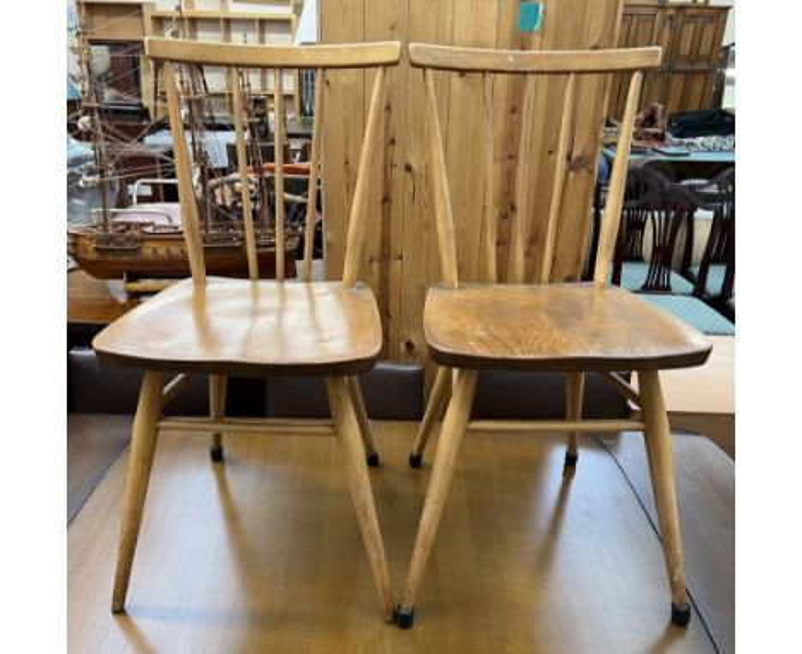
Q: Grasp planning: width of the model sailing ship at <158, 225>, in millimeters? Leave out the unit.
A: 637
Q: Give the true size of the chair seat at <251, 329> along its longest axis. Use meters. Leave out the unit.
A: 0.38
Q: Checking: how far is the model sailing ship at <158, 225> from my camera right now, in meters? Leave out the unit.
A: 1.95
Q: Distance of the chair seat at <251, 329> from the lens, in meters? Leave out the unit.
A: 1.06
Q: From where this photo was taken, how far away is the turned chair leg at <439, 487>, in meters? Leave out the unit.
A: 1.06
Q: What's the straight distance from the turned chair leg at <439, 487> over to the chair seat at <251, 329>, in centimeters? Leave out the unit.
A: 33
